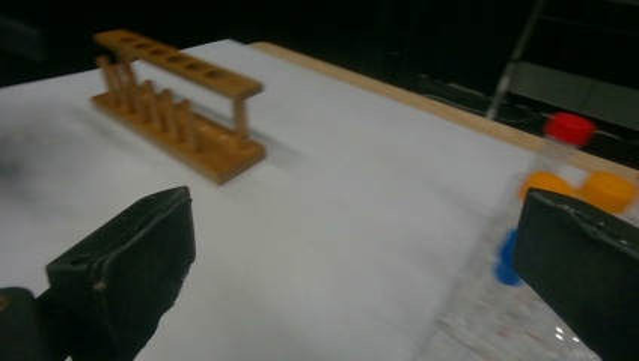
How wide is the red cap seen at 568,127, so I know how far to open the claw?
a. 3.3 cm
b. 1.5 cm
b
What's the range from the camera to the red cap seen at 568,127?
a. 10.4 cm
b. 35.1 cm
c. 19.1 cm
c
